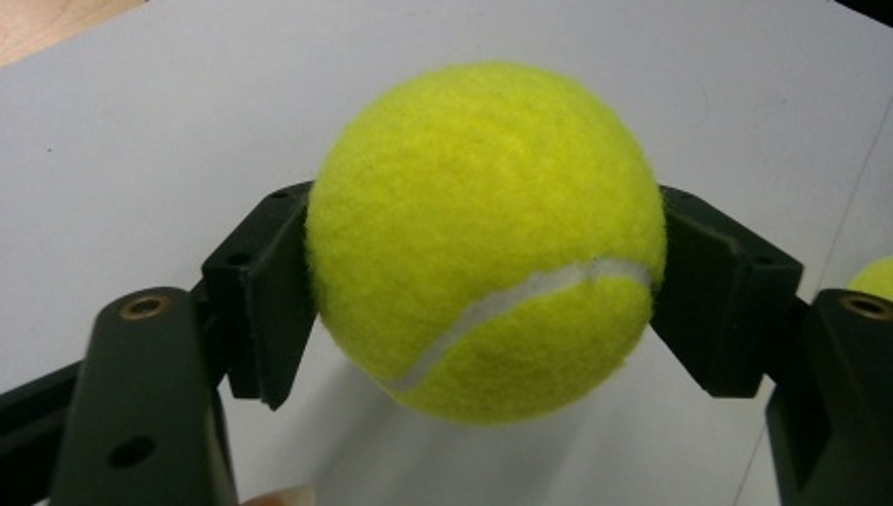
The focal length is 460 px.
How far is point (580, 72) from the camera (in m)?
0.22
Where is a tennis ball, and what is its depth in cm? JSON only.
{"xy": [487, 241], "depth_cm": 6.6}
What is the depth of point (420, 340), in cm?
7.4
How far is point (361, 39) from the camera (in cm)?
21.3
